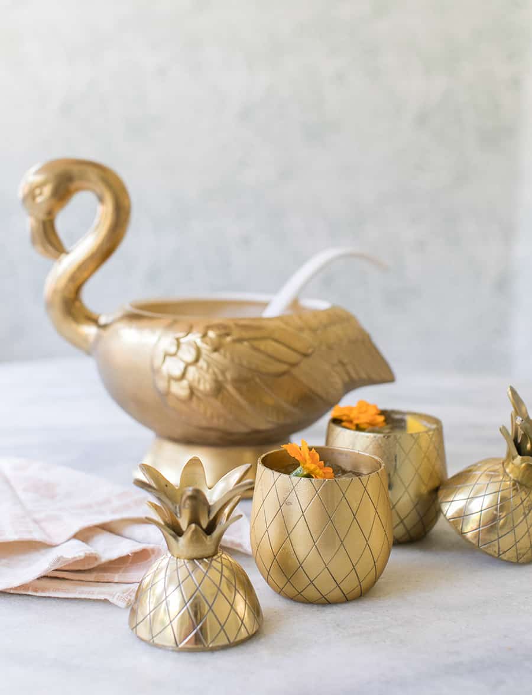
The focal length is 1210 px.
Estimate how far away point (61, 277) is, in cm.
97.9
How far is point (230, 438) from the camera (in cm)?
91.9
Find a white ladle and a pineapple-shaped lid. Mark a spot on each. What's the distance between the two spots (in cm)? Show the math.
White ladle: at (310, 274), depth ≈ 100.5 cm
Pineapple-shaped lid: at (194, 566), depth ≈ 70.3 cm
Difference in the image plane ≈ 20.3 cm
Depth difference = 100.5 - 70.3 = 30.2 cm
Total distance = sqrt(difference in the image plane^2 + depth difference^2) = sqrt(20.3^2 + 30.2^2) = 36.4 cm
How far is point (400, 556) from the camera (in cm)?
81.8
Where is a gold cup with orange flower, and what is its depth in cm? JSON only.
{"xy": [320, 522], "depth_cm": 73.0}
